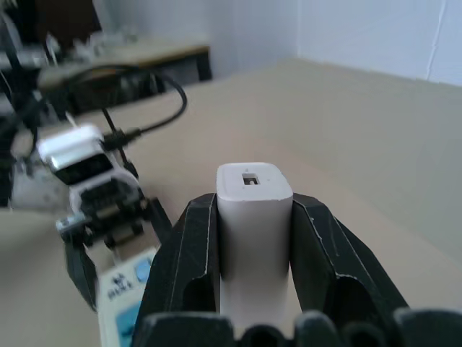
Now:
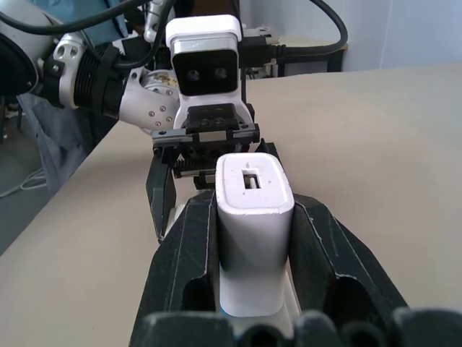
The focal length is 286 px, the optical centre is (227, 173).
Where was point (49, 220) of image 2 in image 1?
out of view
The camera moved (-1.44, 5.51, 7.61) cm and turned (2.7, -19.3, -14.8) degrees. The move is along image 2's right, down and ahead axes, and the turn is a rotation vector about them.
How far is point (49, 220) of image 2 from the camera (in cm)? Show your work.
Same point in image 1: out of view, so can't triangulate
Depth by eye ≈ 23.9 cm
